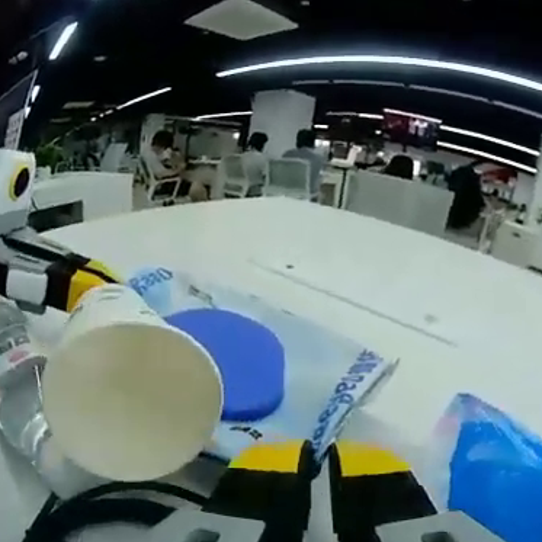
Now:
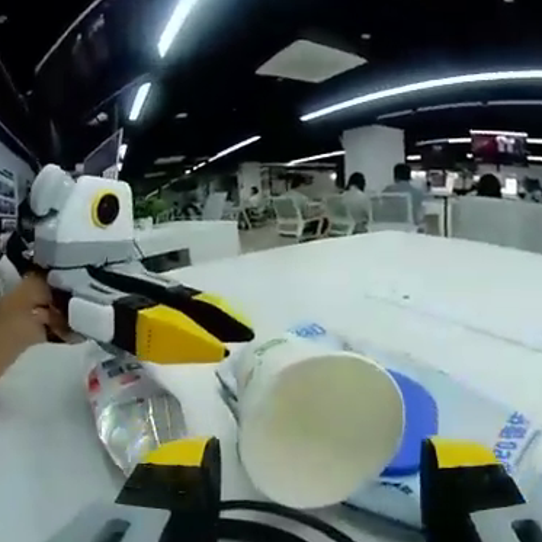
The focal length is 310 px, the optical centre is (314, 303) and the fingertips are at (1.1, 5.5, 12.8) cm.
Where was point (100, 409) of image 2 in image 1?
out of view
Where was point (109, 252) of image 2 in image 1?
[16, 220]
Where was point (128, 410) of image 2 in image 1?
[18, 388]
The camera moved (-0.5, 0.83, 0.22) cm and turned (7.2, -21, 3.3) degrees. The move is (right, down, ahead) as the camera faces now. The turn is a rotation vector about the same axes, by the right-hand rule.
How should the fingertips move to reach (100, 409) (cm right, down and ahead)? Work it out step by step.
Same point in image 1: out of view, so can't triangulate
Estimated depth: about 13.3 cm
Right of the camera: about -11.7 cm
Down from the camera: about 5.8 cm
Offset = (right, down, depth) - fingertips = (-11.7, 5.8, 13.3) - (1.1, 5.5, 12.8) = (-12.8, 0.3, 0.5) cm
Between the fingers? no
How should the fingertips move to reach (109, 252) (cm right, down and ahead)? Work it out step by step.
Same point in image 1: (16, 220)
Lens distortion: too large to triangulate
Estimated depth: about 18.6 cm
Right of the camera: about -14.8 cm
Down from the camera: about -3.8 cm
Offset = (right, down, depth) - fingertips = (-14.8, -3.8, 18.6) - (1.1, 5.5, 12.8) = (-15.9, -9.3, 5.8) cm
Between the fingers? no
